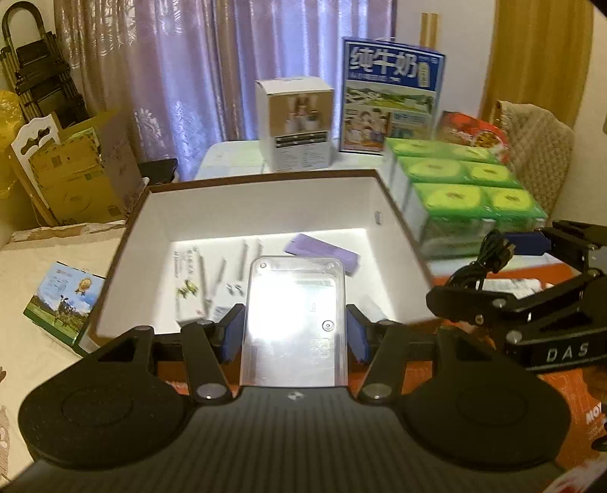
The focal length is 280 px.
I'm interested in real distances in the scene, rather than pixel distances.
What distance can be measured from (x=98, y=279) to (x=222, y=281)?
43.3cm

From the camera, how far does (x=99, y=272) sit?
2.491ft

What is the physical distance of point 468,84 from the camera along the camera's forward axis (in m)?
0.656

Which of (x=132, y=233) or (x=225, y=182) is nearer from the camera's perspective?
(x=132, y=233)

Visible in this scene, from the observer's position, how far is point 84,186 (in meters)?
0.870

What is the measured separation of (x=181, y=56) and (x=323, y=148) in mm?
1178

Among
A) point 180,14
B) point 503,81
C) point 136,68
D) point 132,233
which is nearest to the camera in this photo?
point 132,233

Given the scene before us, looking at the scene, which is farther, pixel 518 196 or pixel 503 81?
pixel 503 81

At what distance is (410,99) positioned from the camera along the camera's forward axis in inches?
21.36

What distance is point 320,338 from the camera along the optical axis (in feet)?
0.446

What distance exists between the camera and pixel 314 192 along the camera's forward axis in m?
0.412

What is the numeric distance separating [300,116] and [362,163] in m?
0.199

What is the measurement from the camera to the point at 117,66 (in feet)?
3.715

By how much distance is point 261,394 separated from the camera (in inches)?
2.33

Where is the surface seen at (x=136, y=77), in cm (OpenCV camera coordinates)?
(-89.3, -91.6, 120.5)

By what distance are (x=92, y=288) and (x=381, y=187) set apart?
2.215 feet

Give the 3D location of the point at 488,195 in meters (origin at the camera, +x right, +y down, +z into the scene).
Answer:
(0.322, -0.075, 0.390)

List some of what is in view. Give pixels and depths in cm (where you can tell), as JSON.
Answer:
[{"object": "open box", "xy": [262, 212], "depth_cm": 43.1}, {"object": "clear plastic case", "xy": [294, 322]}]
